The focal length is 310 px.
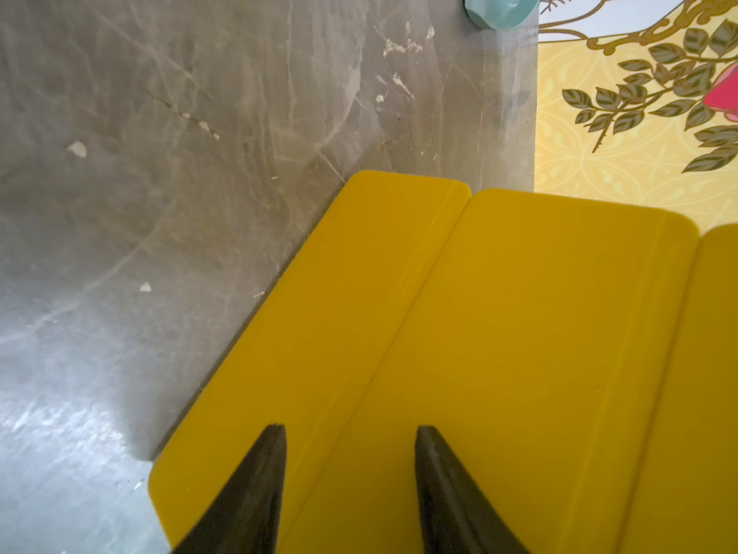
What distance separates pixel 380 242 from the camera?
15.1 centimetres

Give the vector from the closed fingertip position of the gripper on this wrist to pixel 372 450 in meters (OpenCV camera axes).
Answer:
(0.009, 0.009, 0.014)

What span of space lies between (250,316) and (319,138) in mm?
96

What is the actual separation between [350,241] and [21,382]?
0.433ft

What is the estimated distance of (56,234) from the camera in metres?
0.089

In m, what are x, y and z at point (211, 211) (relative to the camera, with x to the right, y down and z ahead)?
(-0.067, -0.026, 0.126)

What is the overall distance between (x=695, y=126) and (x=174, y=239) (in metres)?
0.580

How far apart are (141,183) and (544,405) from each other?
15.2cm

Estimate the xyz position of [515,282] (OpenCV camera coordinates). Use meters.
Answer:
(0.056, 0.002, 0.124)

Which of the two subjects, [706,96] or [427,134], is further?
[706,96]

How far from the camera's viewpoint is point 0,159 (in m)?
0.076

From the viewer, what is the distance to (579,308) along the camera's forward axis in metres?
0.113

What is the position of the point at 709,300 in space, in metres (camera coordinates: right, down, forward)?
(0.104, 0.007, 0.104)

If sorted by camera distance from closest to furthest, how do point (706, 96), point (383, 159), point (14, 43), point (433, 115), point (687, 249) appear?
point (14, 43), point (687, 249), point (383, 159), point (433, 115), point (706, 96)

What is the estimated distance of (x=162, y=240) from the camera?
11.4 centimetres

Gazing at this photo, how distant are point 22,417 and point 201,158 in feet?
0.338

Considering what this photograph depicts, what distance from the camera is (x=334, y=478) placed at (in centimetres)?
11.0

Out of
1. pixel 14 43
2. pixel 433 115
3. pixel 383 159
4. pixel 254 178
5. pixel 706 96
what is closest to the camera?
pixel 14 43

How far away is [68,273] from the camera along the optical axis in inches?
3.71

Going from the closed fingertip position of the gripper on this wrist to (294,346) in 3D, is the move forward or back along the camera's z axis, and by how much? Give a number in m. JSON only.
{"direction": "forward", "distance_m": 0.043}

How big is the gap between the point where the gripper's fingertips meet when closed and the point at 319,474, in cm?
2.8

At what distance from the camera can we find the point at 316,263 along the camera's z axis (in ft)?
0.524

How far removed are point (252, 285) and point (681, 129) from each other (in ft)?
1.807

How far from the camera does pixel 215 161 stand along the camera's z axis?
12.2cm

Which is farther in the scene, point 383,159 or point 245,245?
point 383,159

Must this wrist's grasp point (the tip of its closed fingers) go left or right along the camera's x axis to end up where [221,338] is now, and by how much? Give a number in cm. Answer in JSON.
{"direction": "left", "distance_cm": 6.6}
